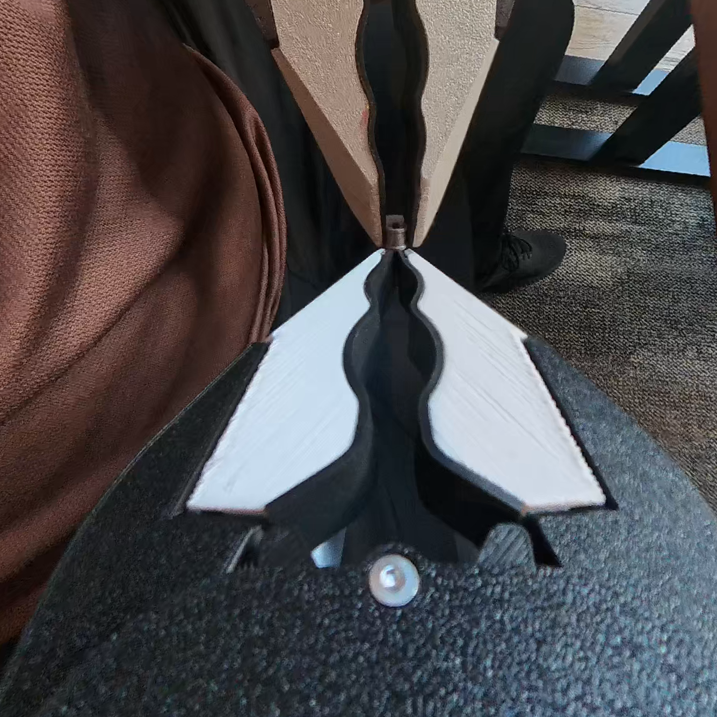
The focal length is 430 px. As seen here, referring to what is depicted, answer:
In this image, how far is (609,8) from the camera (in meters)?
0.887

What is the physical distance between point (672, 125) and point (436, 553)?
904 mm

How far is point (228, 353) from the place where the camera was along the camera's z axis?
199 millimetres

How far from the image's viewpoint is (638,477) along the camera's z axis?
0.067 meters

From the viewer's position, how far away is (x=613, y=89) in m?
0.845

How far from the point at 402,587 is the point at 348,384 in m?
0.038

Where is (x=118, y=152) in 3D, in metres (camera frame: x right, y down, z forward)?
(-0.077, -0.068, 0.140)

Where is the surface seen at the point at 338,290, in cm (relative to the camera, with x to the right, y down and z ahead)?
(-0.5, -1.9, 11.3)

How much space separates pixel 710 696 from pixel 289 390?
0.069m

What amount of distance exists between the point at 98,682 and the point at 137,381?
0.118 metres

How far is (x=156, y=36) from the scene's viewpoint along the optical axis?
173 mm

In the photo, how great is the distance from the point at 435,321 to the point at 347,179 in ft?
0.187

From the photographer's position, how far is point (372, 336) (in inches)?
4.13

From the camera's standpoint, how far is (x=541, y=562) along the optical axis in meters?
0.061

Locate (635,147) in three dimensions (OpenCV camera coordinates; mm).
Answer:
(567, -432, 786)

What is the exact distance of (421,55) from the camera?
0.109 metres

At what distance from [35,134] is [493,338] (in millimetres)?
128

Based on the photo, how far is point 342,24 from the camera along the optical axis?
10.3 cm
